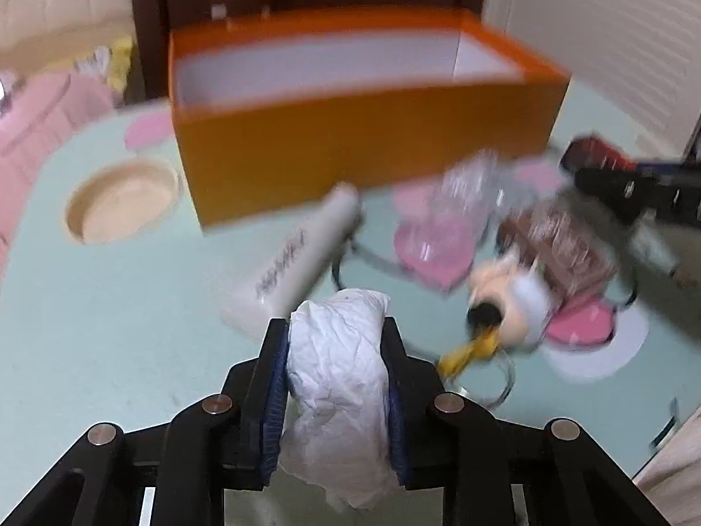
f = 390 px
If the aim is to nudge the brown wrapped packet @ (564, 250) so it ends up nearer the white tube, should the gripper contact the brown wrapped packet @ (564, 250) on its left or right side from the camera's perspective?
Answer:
right
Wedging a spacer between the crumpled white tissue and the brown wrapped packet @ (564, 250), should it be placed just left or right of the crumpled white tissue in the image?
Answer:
right
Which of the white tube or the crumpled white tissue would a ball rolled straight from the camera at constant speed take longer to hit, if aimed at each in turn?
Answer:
the white tube
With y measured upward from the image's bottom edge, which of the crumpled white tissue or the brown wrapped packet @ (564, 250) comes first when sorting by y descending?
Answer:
the brown wrapped packet
